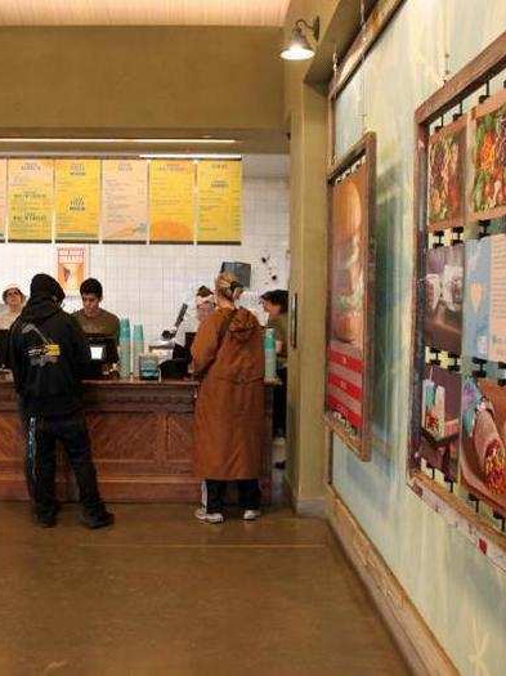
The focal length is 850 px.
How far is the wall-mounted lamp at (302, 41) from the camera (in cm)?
480.5
